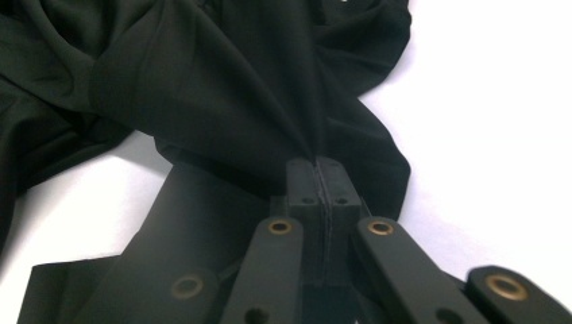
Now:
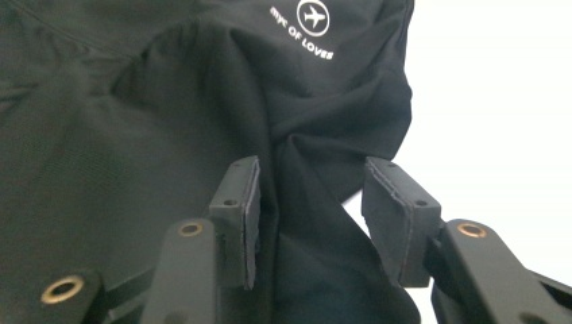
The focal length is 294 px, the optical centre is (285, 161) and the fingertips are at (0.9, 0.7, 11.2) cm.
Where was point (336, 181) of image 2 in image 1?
[351, 83]
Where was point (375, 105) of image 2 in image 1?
[379, 24]
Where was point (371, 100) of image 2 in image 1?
[375, 21]
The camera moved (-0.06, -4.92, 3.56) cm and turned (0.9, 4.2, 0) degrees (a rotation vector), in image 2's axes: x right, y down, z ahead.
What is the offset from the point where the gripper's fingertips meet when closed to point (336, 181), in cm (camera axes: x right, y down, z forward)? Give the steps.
In image 1: (351, 83)
Lens distortion: small
Without the rotation = (351, 83) rotated by (-0.9, -4.2, 0) degrees = (328, 89)
Shift in y = 89 - 181 = -92 px
Pixels from centre = 89 - 161 = -72 px
Depth = (focal length * move down - pixels from centre * move ahead) / shift = (294 * (-4.92) - (-72) * 3.56) / (-92) = (-1446.48 - (-256.32)) / (-92) = -1190.16 / (-92) = 12.9 cm
Right of the camera = (x - centre x) * depth / focal length = (336 - 285) * 12.9 / 294 = 2.2 cm
Down from the camera = (y - centre y) * depth / focal length = (181 - 161) * 12.9 / 294 = 0.9 cm
From the fingertips = (right, down, depth) - fingertips = (2.2, 0.9, 12.9) - (0.9, 0.7, 11.2) = (1.3, 0.2, 1.7) cm
Between the fingers? no
